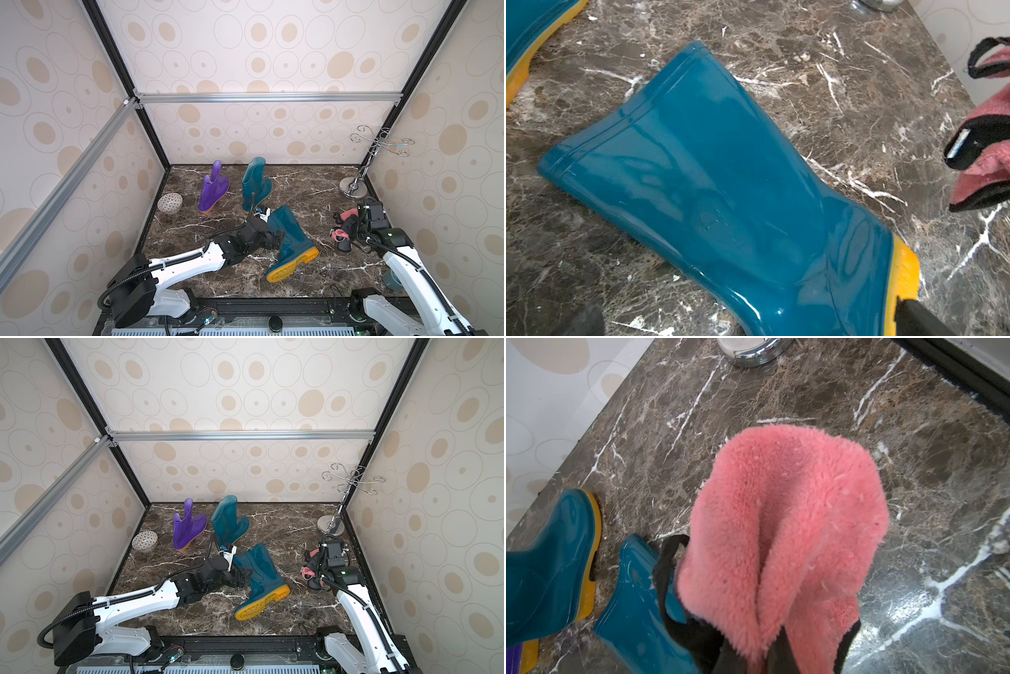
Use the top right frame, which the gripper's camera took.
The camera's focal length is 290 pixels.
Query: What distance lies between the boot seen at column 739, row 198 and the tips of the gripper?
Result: 5.9 inches
